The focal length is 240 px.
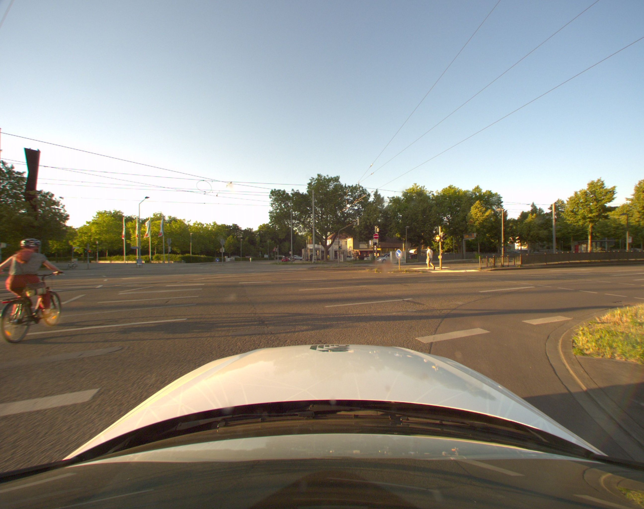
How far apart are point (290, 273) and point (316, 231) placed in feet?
102

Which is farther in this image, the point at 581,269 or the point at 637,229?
the point at 637,229

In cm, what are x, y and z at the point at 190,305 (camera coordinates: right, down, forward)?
(-349, 133, 620)

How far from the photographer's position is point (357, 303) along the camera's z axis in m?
6.43

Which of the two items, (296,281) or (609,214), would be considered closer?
(296,281)

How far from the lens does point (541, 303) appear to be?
6452mm

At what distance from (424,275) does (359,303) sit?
7324 mm

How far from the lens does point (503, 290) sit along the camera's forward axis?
8.25 m

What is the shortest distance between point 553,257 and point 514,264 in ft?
16.1

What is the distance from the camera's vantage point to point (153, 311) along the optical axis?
559 centimetres

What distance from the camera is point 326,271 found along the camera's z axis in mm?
15714

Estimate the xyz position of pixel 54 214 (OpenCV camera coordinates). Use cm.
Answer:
(-3527, -493, 3118)

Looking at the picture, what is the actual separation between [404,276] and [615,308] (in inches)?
280

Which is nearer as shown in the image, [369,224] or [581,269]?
[581,269]

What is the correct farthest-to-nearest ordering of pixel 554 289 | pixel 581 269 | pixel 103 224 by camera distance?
pixel 103 224, pixel 581 269, pixel 554 289

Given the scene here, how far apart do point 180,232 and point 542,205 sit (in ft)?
298

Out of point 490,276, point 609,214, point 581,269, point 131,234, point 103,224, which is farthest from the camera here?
point 103,224

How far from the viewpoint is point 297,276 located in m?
12.7

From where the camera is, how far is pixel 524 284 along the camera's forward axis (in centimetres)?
946

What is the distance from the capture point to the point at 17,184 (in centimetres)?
3821

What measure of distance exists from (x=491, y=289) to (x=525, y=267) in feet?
41.0

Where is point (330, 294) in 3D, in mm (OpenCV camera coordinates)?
(137, 1294, 7680)

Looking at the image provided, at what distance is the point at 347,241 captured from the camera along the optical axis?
3054 inches
